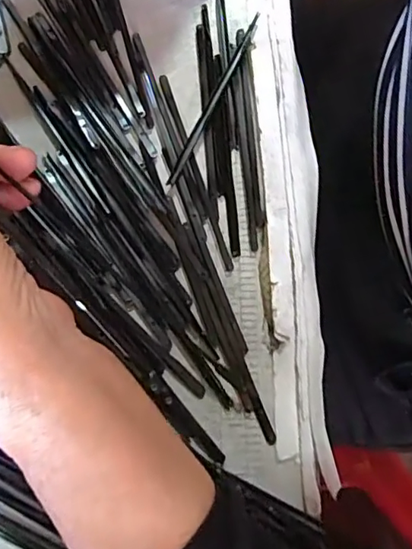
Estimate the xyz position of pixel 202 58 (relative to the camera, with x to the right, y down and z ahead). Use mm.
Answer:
(-1, -108, 248)

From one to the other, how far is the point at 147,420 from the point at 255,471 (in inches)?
2.79

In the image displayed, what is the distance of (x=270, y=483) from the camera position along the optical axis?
0.237m

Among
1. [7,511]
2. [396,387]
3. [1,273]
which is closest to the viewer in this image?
[1,273]

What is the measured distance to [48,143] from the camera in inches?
9.49

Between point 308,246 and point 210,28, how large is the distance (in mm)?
119

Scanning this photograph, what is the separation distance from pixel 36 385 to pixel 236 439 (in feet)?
0.351

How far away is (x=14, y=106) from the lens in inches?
9.54

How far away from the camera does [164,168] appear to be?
9.53 inches

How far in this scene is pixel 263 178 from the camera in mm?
244

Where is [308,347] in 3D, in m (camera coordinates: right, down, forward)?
(0.044, 0.030, 0.240)

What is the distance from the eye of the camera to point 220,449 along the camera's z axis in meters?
0.238

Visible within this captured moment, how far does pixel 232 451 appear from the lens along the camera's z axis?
0.782ft

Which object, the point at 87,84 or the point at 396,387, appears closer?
the point at 87,84

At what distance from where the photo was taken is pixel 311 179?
248 mm

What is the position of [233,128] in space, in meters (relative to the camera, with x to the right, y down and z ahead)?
(0.014, -0.071, 0.248)

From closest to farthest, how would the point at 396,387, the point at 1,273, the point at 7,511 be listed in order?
1. the point at 1,273
2. the point at 7,511
3. the point at 396,387

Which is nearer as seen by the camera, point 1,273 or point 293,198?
point 1,273

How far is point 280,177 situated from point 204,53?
0.073 metres

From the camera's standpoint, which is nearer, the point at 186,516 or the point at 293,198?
the point at 186,516

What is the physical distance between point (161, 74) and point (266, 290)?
0.378 feet

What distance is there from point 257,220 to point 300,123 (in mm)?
52

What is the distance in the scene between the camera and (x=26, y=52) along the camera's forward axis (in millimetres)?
244
